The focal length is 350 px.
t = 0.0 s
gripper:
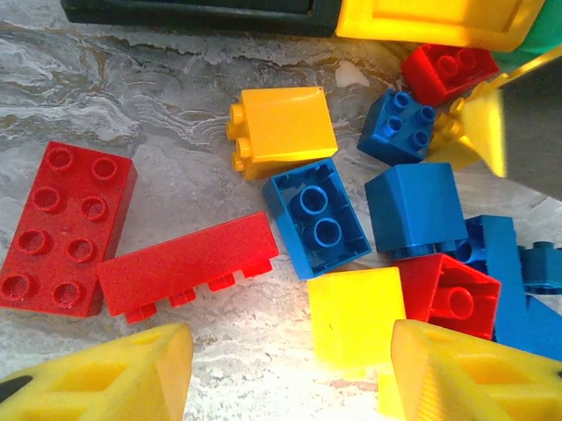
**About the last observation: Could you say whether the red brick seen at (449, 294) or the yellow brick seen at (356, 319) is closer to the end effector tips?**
the yellow brick

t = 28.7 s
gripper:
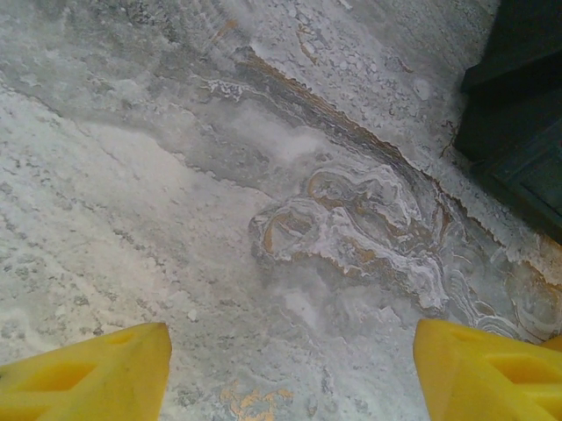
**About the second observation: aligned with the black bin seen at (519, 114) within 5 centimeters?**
no

